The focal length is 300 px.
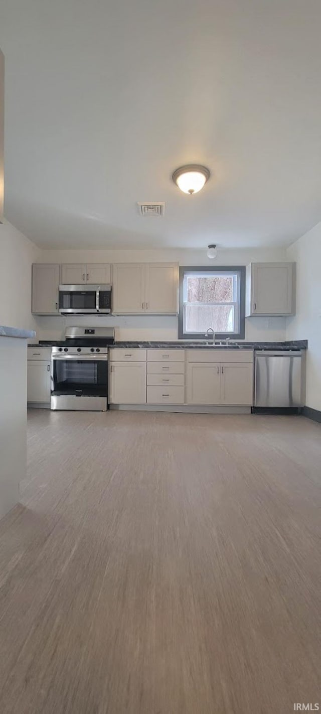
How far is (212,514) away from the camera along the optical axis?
4.55 ft

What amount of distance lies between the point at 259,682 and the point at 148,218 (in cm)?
361

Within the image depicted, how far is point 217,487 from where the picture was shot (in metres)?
1.68

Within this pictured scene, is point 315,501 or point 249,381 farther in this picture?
point 249,381

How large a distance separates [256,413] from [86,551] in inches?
128

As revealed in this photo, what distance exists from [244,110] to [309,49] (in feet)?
1.37

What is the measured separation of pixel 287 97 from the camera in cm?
175

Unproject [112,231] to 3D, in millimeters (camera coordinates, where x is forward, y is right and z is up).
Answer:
(3791, -617, 1601)

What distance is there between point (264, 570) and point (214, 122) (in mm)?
2441

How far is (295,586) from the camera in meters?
0.96

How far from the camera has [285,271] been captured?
412 centimetres

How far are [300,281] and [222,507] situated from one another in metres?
3.45

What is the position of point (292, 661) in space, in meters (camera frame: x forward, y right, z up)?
(0.71, 0.32, -0.73)

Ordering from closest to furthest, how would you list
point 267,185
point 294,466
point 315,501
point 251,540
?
point 251,540 → point 315,501 → point 294,466 → point 267,185

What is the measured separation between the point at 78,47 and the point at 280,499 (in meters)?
2.50

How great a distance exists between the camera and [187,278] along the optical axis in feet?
15.0

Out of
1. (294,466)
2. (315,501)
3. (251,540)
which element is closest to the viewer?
(251,540)

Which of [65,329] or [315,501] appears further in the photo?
[65,329]

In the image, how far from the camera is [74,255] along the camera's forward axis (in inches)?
179

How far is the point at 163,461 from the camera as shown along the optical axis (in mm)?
2076

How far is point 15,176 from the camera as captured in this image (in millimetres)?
2629

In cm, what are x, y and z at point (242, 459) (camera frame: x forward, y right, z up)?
(216, 59, -74)

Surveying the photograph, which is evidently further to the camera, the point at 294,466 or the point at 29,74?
the point at 294,466
